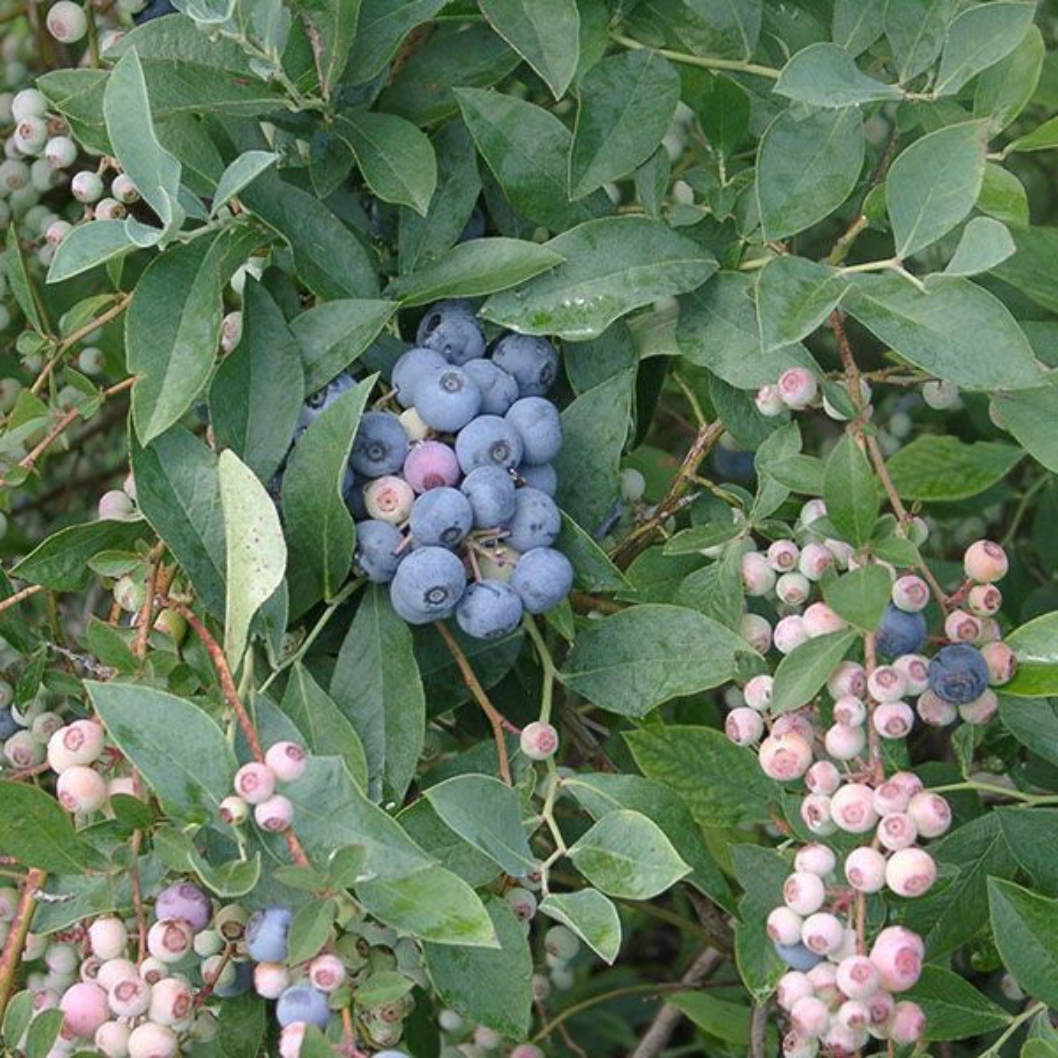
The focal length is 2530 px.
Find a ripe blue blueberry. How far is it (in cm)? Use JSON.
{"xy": [427, 584], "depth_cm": 49.8}
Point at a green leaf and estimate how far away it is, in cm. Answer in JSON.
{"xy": [321, 501], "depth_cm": 50.8}
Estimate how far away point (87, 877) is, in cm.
50.2
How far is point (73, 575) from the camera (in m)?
0.55
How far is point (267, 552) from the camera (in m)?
0.49
